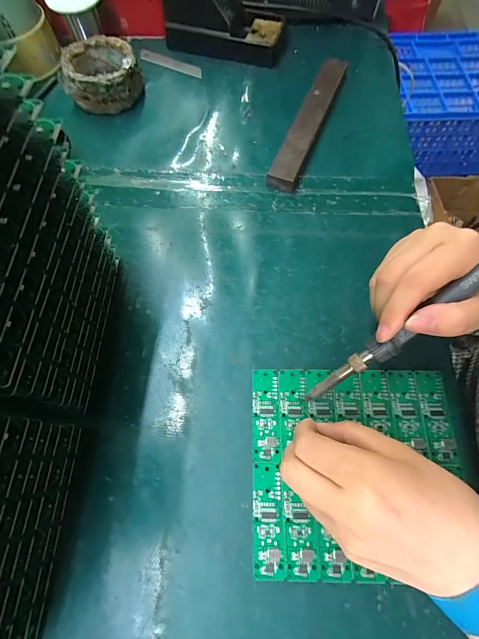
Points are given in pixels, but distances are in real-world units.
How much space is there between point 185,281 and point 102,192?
14.4 cm

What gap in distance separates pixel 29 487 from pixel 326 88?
0.481 metres

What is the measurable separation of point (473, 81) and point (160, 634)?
1.361m

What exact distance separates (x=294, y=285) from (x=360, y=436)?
146 mm

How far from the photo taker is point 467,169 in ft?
3.167

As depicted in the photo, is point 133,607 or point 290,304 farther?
point 290,304

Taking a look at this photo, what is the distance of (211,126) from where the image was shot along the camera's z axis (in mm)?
368

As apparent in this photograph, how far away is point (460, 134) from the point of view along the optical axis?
872 millimetres

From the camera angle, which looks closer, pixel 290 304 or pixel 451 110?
pixel 290 304

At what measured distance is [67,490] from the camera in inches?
9.03

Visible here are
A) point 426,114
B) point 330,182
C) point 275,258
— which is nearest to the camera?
point 275,258

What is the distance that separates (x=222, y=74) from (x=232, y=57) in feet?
0.090

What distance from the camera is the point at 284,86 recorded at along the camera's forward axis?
1.313 ft

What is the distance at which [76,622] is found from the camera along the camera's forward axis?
0.203 metres

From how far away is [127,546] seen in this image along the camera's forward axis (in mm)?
218

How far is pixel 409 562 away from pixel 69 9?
0.582 metres

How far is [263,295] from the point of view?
290 millimetres

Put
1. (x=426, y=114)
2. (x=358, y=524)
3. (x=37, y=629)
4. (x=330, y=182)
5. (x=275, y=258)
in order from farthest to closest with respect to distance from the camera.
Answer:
(x=426, y=114) → (x=330, y=182) → (x=275, y=258) → (x=37, y=629) → (x=358, y=524)

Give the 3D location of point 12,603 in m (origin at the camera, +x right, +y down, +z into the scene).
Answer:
(-0.133, 0.166, 0.181)

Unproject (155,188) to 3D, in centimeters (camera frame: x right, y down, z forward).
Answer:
(-9.1, -14.2, 33.6)

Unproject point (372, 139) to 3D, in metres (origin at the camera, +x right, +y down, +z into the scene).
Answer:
(0.155, -0.210, 0.363)

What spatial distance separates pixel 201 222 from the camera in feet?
1.044

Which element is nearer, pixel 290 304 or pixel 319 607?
pixel 319 607
